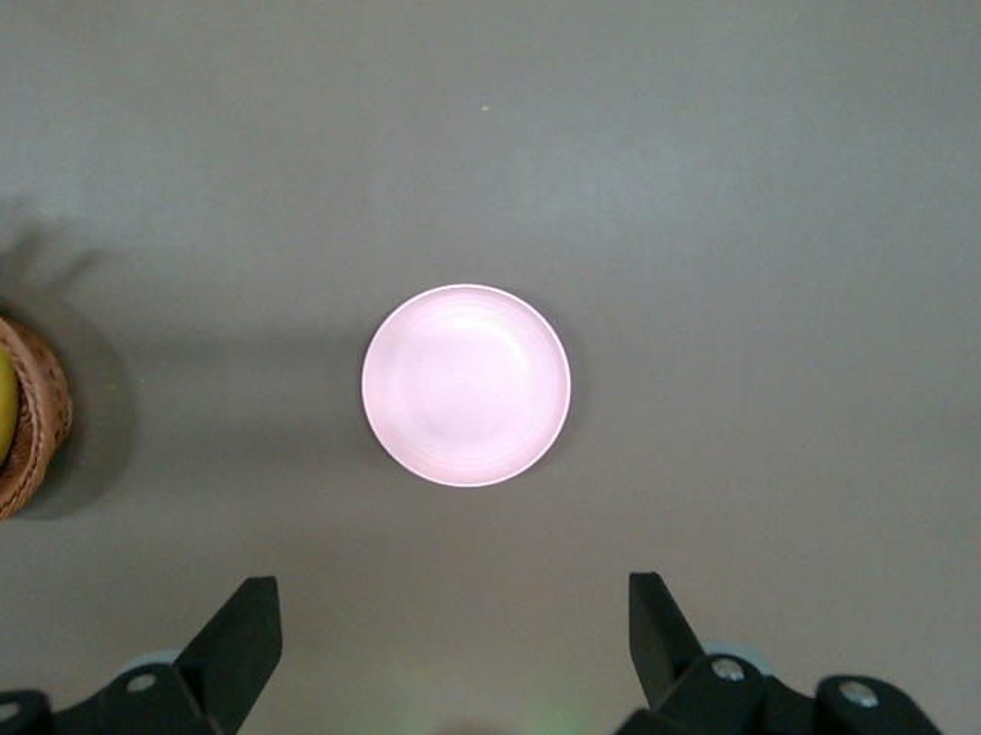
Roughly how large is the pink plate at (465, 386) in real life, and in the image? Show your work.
True size ~ 19.9 cm
Edge pixels: (360, 386), (570, 386)
Size in pixels = 570 - 360 = 210 px
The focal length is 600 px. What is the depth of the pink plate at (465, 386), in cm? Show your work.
Depth = focal length * true size / size in pixels = 600 * 19.9 / 210 = 56.9 cm
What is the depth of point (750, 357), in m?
0.577
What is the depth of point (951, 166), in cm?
54.0
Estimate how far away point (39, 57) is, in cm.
53.2
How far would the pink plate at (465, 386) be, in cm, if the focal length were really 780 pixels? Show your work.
Depth = focal length * true size / size in pixels = 780 * 19.9 / 210 = 73.9 cm
